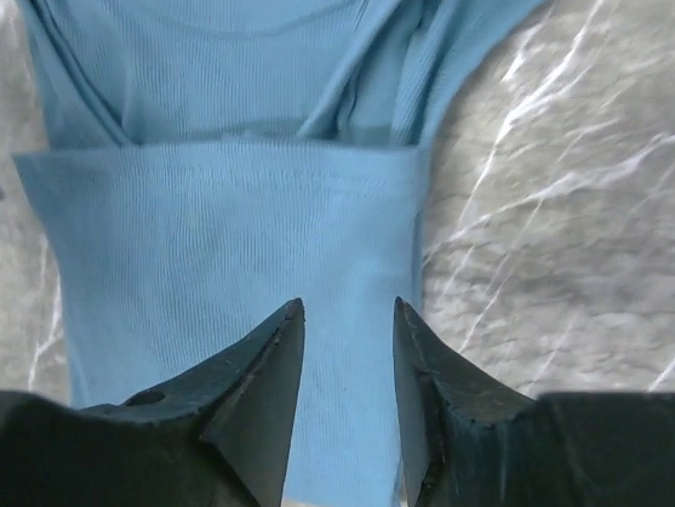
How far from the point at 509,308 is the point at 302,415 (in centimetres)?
11.6

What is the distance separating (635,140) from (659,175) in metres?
0.016

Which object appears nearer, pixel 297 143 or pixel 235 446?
pixel 235 446

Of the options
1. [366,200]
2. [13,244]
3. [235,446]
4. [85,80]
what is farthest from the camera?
[13,244]

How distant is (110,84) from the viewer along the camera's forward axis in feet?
0.755

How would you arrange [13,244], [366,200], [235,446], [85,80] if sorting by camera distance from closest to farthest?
[235,446], [366,200], [85,80], [13,244]

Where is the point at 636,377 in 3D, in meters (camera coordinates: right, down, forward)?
(0.126, 0.052, 0.192)

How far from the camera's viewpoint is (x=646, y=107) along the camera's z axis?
0.168 meters

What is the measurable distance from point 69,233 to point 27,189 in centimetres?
2.9

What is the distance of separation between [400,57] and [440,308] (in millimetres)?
107

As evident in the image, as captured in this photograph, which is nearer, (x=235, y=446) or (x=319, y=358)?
(x=235, y=446)

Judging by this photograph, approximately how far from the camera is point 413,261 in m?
0.198

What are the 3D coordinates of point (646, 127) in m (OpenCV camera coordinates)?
(0.115, -0.047, 0.169)

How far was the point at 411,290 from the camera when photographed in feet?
0.664

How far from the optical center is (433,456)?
0.069 metres

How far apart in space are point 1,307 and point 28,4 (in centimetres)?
17.4

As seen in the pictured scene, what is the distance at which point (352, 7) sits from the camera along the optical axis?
0.619 ft

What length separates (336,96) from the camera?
19.7 centimetres

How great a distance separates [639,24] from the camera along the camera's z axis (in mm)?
162

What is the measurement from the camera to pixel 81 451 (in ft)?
0.143

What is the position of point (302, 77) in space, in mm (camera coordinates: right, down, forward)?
(-15, -75, 203)

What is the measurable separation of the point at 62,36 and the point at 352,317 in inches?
7.50
